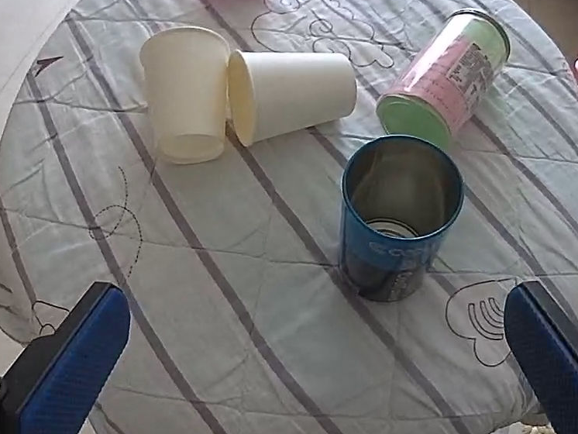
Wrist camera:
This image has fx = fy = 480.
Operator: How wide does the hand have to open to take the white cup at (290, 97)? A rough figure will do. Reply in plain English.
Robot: The width across the white cup at (290, 97) works out to 0.06 m.
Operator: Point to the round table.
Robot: (245, 339)
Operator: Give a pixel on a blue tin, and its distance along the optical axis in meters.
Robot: (399, 218), 0.31 m
